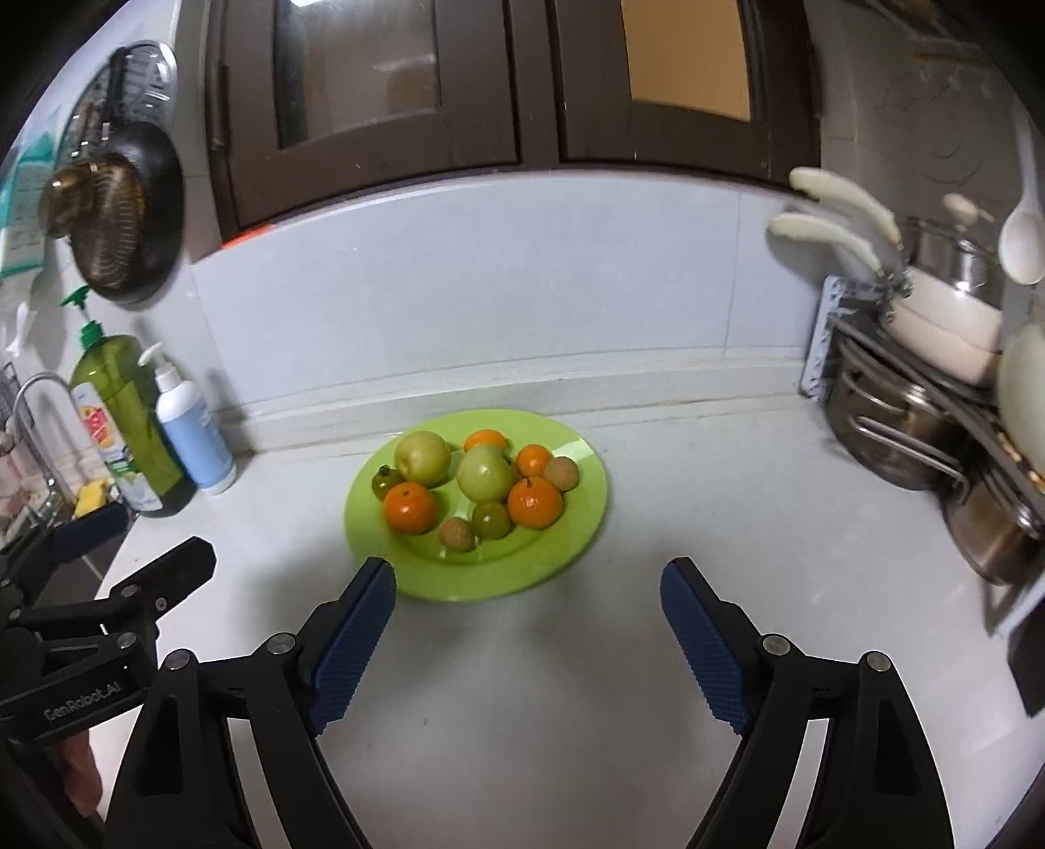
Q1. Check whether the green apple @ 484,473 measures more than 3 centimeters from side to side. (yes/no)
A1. yes

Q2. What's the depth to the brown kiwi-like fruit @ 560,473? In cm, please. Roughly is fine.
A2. 32 centimeters

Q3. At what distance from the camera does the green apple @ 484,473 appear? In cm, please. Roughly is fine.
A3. 31 centimeters

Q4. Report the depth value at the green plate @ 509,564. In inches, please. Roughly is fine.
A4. 11 inches

